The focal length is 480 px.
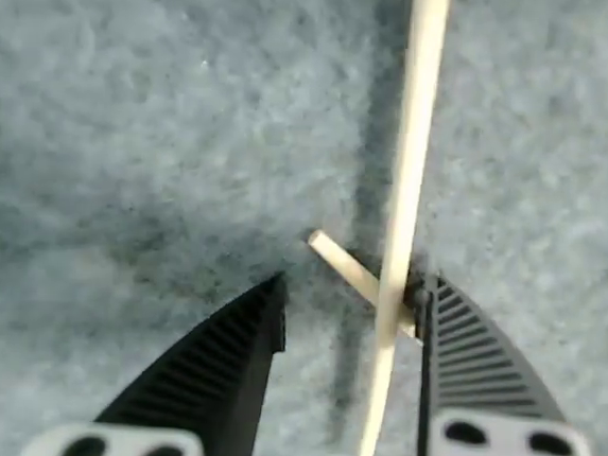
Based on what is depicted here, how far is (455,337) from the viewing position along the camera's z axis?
0.098 metres

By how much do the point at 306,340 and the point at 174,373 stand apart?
1.50 inches

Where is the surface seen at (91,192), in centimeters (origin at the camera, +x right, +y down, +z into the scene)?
(-4.3, -0.7, 9.9)

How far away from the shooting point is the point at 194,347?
101 millimetres

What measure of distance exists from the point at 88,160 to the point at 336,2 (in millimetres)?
56

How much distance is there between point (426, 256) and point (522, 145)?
31 millimetres

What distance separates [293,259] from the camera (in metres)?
0.108

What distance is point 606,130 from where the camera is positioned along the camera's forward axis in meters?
0.090

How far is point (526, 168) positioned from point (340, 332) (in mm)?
58

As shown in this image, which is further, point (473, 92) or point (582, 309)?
point (582, 309)

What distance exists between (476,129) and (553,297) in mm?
50

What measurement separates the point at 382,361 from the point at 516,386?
3.8 cm

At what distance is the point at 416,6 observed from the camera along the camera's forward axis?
7.7 centimetres

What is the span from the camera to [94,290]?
114 mm

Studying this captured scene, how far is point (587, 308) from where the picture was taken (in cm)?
11.5

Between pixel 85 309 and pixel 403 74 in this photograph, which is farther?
pixel 85 309

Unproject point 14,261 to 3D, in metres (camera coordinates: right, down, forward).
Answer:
(-0.065, 0.007, 0.109)

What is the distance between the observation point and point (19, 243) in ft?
0.349

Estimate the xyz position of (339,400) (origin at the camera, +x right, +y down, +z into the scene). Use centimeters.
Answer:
(1.0, 4.9, 13.6)

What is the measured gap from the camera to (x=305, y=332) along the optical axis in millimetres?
121

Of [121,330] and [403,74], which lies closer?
[403,74]
